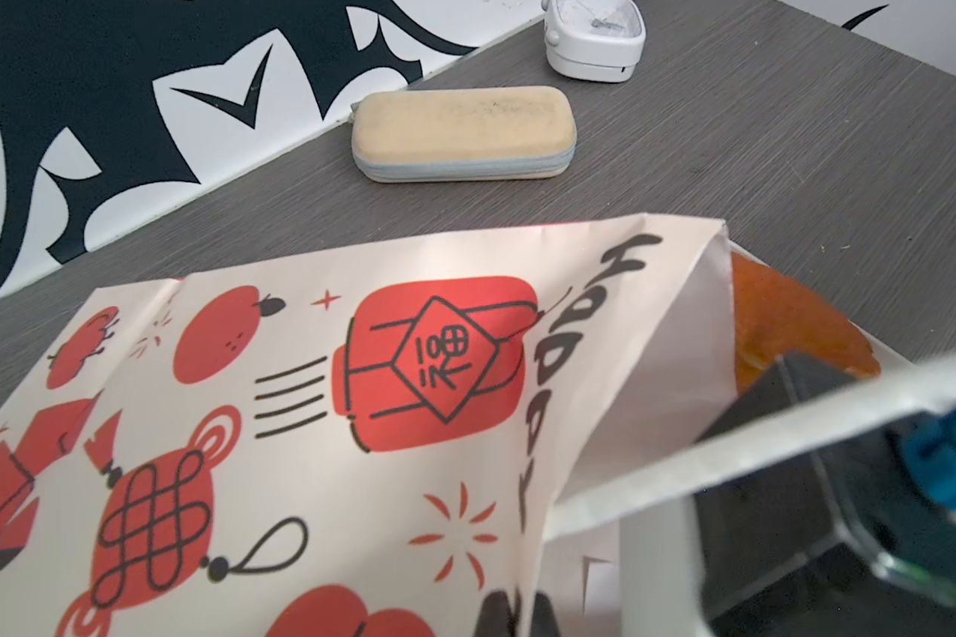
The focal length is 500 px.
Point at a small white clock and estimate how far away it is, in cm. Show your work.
Position in the image: (591, 19)
Endpoints: (544, 31), (644, 37)
Size in pixels = sqrt((644 - 544)**2 + (37 - 31)**2) = 100 px
Actual size ~ 9.3 cm
Depth = focal length * actual size / size in pixels = 500 * 9.3 / 100 = 46.5 cm
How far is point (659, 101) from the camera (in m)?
0.473
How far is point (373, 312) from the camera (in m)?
0.158
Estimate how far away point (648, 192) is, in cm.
41.0
